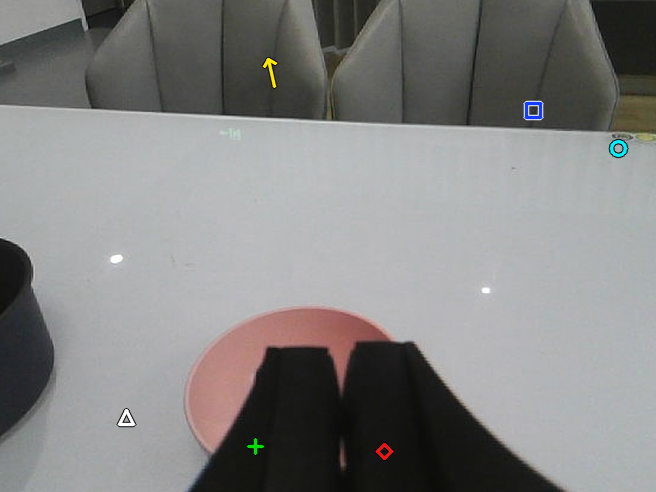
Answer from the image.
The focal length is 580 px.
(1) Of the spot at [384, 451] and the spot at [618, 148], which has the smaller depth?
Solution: The spot at [384, 451].
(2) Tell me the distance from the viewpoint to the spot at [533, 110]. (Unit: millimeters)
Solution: 1030 millimeters.
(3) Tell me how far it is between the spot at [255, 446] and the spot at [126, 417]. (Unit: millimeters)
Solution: 369 millimeters.
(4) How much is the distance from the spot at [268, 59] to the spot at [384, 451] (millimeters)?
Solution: 1127 millimeters.
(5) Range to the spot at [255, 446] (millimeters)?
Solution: 82 millimeters.
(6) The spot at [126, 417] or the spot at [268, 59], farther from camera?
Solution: The spot at [268, 59].
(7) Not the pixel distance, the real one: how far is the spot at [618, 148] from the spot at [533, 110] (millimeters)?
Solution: 304 millimeters.
